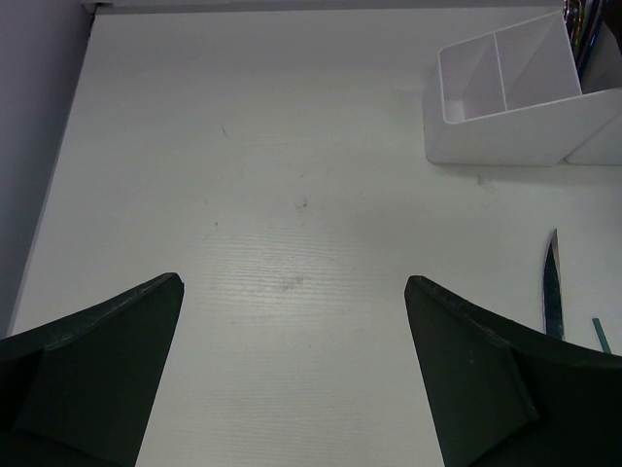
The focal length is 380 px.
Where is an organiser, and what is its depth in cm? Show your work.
Location: (505, 126)
Edges: (520, 22), (523, 164)
Span in pixels = sqrt((523 - 520)^2 + (164 - 22)^2) = 142 px
Real span: about 13.5 cm
Distance from the camera = focal length * real span / span in pixels = 380 * 13.5 / 142 = 36.1 cm
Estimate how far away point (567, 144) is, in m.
0.368
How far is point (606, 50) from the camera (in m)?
0.323
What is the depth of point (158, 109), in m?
0.456
